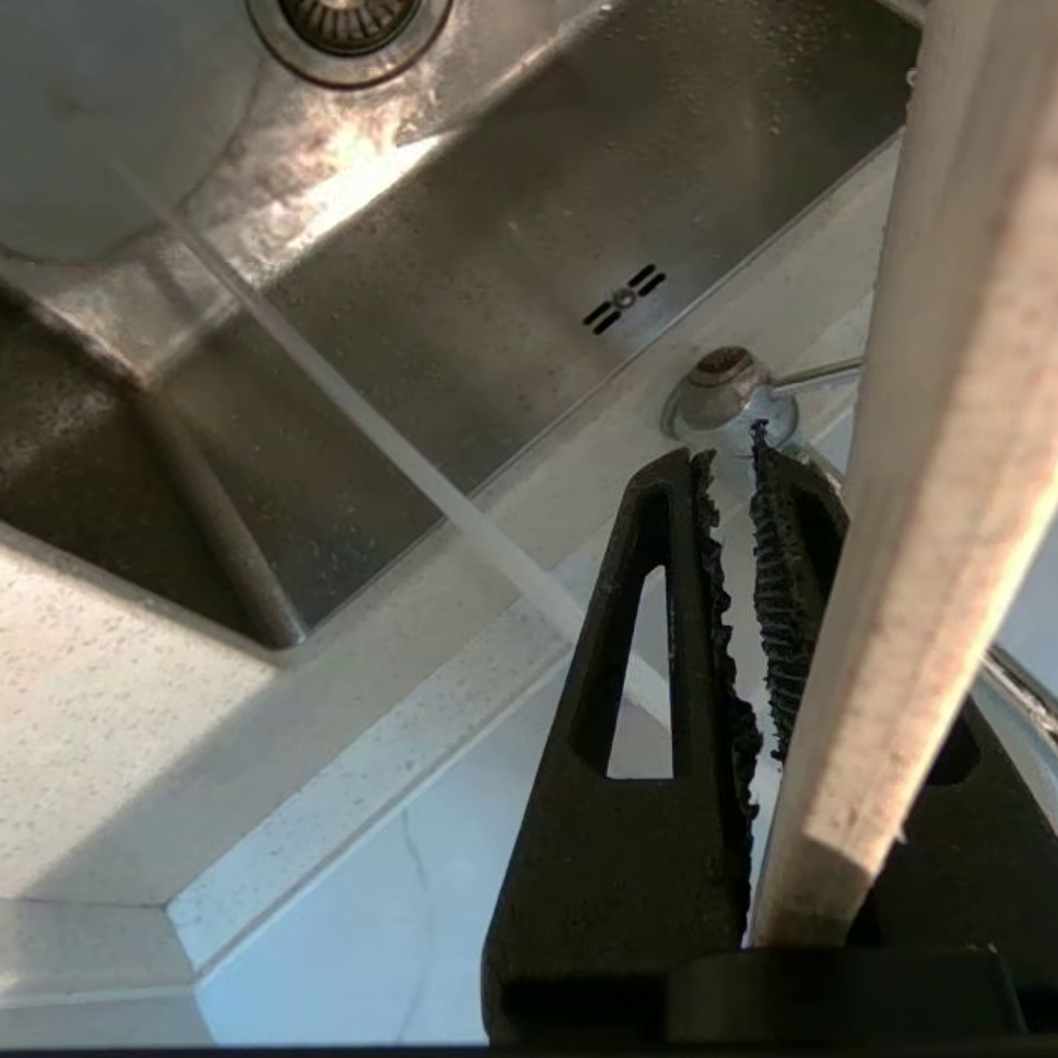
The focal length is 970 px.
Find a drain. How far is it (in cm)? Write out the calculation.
Position in the image: (345, 23)
Opposite edges: (258, 30), (437, 30)
Apparent size = 437 − 258 = 179 px
Real size ≈ 9.7 cm
Depth = focal length × real size ÷ apparent size = 970 × 9.7 ÷ 179 = 52.6 cm
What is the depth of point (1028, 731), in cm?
46.4
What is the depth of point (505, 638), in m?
0.56
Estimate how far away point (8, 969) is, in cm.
42.2
